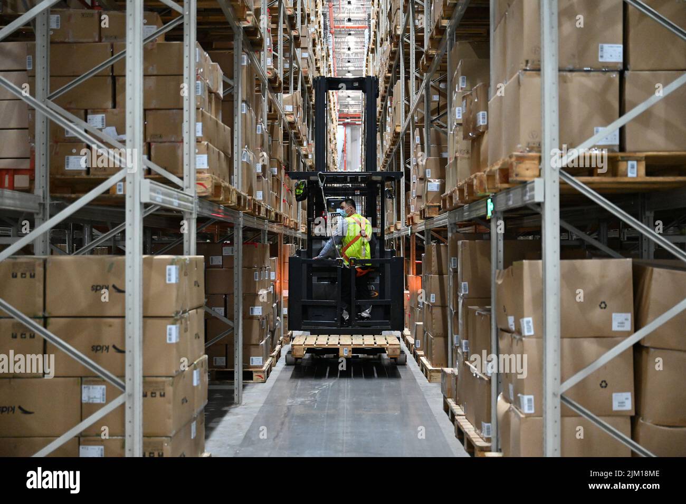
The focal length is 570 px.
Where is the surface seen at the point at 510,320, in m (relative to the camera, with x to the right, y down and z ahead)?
(1.12, 0.46, 3.83)

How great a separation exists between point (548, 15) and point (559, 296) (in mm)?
1665

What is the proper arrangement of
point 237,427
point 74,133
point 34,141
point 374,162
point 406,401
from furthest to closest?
1. point 374,162
2. point 406,401
3. point 237,427
4. point 34,141
5. point 74,133

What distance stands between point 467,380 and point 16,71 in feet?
14.5

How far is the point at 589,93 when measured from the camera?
3533mm

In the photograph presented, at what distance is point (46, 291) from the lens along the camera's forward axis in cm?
348

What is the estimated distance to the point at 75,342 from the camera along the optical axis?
3.47 metres

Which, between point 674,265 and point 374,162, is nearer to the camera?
point 674,265

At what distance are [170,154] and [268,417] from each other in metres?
2.88

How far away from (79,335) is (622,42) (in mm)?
3809

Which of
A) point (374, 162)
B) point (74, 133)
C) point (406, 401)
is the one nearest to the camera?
point (74, 133)

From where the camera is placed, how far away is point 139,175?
336 cm

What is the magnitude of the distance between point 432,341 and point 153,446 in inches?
184

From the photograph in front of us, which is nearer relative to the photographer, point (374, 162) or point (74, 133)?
point (74, 133)

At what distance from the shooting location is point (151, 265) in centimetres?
359

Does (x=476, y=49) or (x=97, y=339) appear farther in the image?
(x=476, y=49)

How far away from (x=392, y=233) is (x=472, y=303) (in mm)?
8790

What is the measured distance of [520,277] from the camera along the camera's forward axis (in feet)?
11.8

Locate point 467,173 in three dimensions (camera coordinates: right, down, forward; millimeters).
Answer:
(1198, -755, 5516)

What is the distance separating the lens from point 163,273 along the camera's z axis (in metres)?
3.59

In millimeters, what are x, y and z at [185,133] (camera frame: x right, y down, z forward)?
(-1202, -908, 4367)

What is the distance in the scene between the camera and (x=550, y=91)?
343cm

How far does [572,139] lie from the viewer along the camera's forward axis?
351cm
